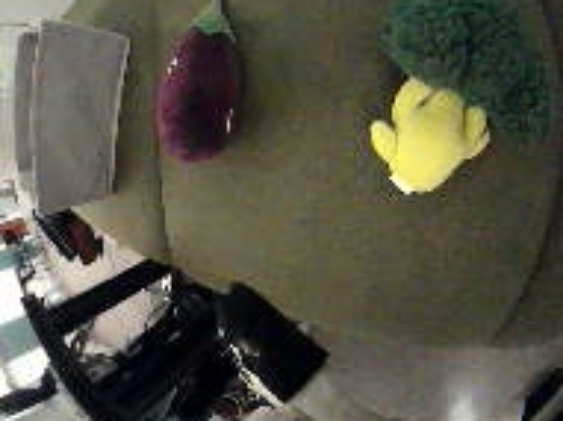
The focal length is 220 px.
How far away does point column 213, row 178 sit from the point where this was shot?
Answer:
292 mm.
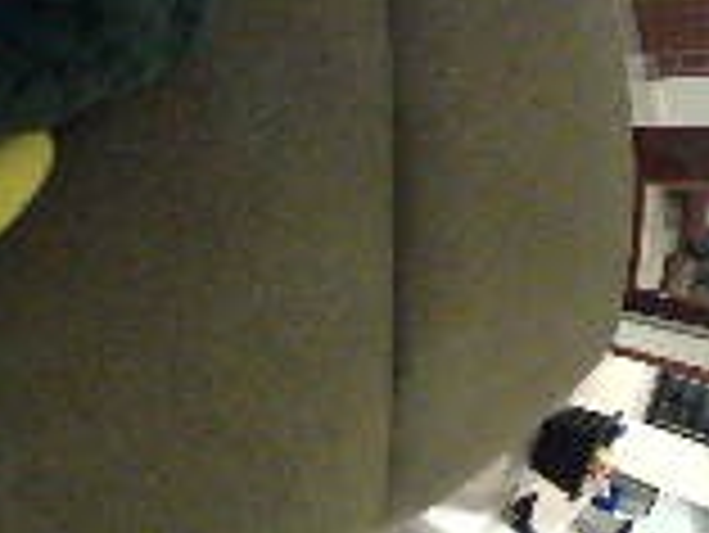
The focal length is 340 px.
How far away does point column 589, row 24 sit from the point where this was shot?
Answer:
336 mm.
